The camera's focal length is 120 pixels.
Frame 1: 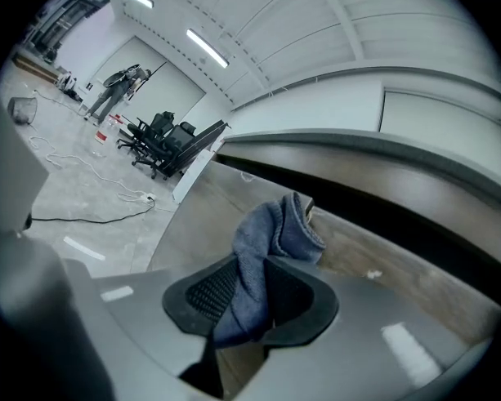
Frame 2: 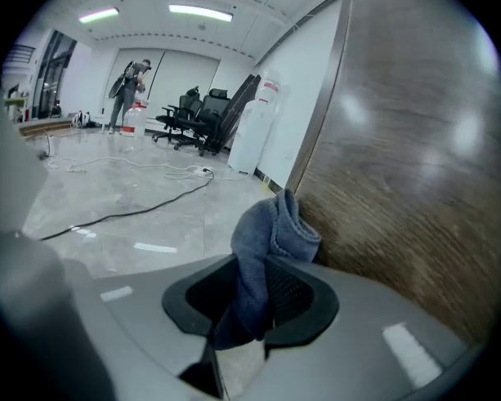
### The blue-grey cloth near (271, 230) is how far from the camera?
0.10 metres

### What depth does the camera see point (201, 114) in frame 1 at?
2.94 metres

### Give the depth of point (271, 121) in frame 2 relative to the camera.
1.23 metres

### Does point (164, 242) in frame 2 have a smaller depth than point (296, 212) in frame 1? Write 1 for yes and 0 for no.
0

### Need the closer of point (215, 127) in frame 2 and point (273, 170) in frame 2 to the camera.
point (273, 170) in frame 2

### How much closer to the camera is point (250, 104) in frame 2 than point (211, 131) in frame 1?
1.15 metres

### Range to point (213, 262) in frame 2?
0.09 metres

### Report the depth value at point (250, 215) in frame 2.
0.11 metres

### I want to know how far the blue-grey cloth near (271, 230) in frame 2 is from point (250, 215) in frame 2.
0.02 metres

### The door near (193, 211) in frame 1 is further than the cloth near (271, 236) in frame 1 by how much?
0.19 metres

